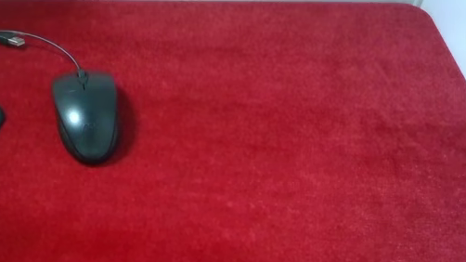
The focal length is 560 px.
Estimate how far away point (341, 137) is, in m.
0.516
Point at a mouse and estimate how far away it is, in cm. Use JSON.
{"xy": [87, 115], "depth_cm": 47.5}
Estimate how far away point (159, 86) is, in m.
0.554
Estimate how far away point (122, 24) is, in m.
0.621
